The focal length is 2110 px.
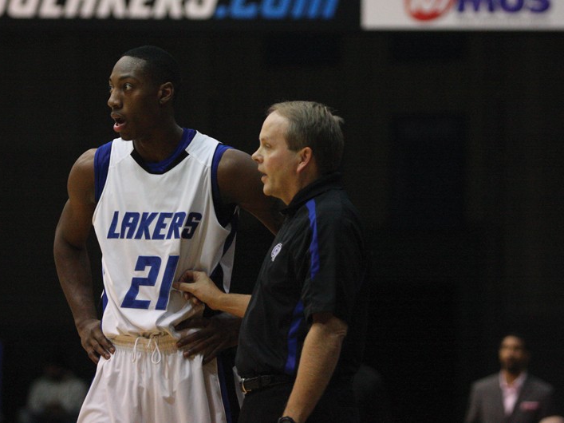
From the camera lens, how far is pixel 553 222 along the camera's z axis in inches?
741

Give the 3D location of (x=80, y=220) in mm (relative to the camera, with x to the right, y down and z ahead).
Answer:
(-646, 29, 6747)

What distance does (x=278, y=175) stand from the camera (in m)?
5.54

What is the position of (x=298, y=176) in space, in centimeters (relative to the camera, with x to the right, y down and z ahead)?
(4, -9, 550)

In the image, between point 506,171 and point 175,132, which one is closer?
point 175,132

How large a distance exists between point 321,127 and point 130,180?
1129mm

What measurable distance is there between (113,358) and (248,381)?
999 millimetres

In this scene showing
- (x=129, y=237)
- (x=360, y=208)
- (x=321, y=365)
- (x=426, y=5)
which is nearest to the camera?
(x=321, y=365)

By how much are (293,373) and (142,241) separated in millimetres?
1170

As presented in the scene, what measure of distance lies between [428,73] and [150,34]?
8.53ft

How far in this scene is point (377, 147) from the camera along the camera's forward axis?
18.8 m

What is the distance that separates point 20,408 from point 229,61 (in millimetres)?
3683

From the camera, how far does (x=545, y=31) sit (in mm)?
13349

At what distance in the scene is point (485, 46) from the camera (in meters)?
18.9

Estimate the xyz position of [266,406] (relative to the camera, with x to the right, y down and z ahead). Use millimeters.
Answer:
(-39, 498, 5379)

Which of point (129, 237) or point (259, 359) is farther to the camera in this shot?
point (129, 237)

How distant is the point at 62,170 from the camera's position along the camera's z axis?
19029 millimetres

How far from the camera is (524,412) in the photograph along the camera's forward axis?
1511 cm

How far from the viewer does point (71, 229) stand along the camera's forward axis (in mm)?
6821

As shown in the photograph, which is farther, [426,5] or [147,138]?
[426,5]

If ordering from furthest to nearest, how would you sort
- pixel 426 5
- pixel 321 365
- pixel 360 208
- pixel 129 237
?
pixel 360 208
pixel 426 5
pixel 129 237
pixel 321 365

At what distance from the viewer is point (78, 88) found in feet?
62.1

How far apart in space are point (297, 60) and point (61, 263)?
11996mm
